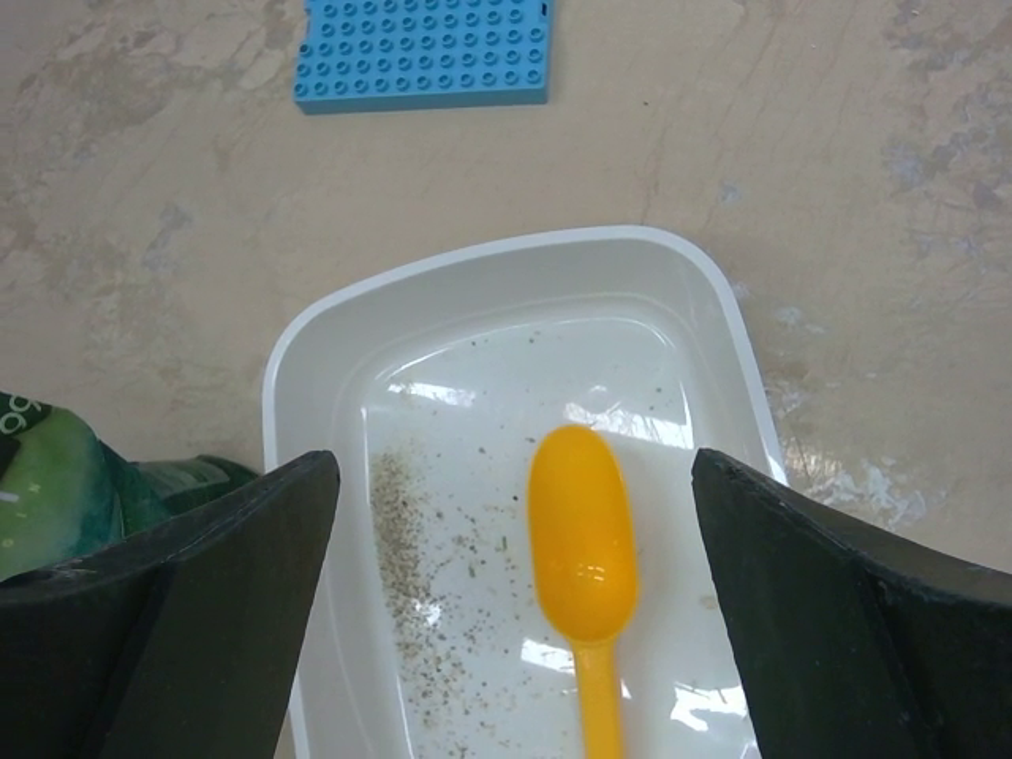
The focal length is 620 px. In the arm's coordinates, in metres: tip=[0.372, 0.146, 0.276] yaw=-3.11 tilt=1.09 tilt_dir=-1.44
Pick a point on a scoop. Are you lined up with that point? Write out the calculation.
Scoop: pixel (582, 530)
Where the gripper would land if lowered vertically: (584, 493)
Error right in the image ≈ -0.002 m
Error up in the image ≈ -0.020 m
Image right, in the arm's axes = (cos(yaw), sin(yaw)) = (cos(-3.11), sin(-3.11)) = (-1.000, -0.032)
Image up, in the arm's axes = (-sin(yaw), cos(yaw)) = (0.032, -1.000)
Move = error right × image right + error up × image up = -0.002 × (-1.000, -0.032) + (-0.020) × (0.032, -1.000) = (0.001, 0.020) m
New position = tip + move = (0.372, 0.146) + (0.001, 0.020) = (0.373, 0.166) m
Distance to move = √(0.001² + 0.020²) = 0.02002 m
Lined up (within 0.02 m)? 0.02002 ≥ 0.02, so no
